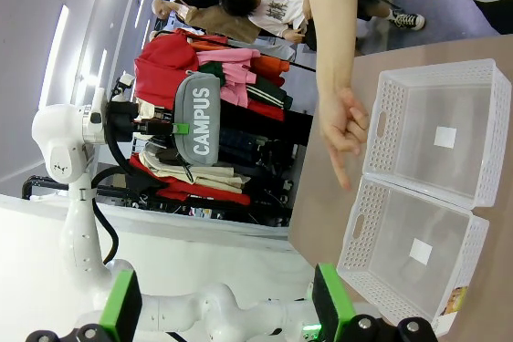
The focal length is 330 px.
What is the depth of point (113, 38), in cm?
482.0
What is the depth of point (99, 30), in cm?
394.4
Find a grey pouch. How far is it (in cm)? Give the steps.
Pixel: (197, 101)
Opposite edges: (195, 165), (198, 72)
Size in pixels = sqrt((198 - 195)**2 + (165 - 72)**2) = 93 px
Actual size ~ 20.5 cm
Distance from the camera = focal length * actual size / size in pixels = 330 * 20.5 / 93 = 72.7 cm
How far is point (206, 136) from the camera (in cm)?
71.8
